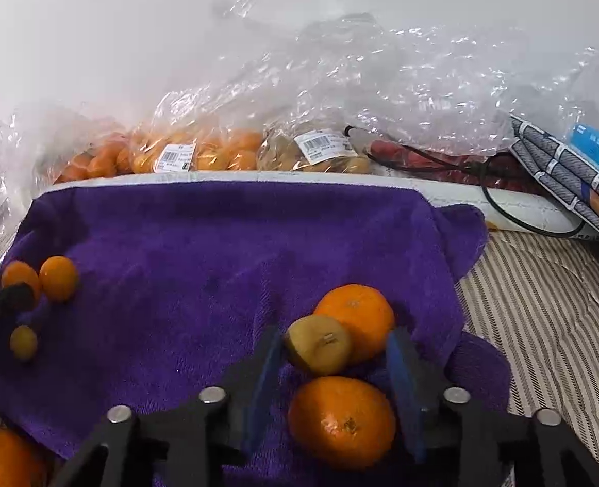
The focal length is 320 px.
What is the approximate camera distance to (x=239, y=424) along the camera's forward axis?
0.068 meters

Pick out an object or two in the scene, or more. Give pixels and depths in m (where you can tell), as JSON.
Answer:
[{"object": "towel", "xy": [204, 255], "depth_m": 0.222}, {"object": "black cable", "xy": [492, 201]}, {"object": "yellow-green fruit", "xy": [320, 345], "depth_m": 0.117}, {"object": "striped bedcover", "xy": [586, 368], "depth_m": 0.126}]

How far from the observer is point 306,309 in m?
0.176

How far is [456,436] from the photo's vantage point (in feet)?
0.186

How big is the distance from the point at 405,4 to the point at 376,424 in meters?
0.404

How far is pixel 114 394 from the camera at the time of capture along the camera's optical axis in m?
0.138

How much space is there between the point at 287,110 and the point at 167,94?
17.2 cm

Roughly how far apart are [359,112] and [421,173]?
8.1 cm

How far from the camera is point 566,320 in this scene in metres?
0.158

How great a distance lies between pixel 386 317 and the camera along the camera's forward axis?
0.462ft

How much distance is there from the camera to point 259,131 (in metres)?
0.323

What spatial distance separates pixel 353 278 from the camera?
0.617ft

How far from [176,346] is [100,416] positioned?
6.3cm

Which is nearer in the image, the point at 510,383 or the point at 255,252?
the point at 510,383

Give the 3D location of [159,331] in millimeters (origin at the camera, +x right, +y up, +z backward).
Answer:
(-85, -51, -172)

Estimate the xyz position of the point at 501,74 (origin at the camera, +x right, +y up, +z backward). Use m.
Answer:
(0.216, 0.192, -0.261)

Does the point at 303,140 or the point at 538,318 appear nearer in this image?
the point at 538,318
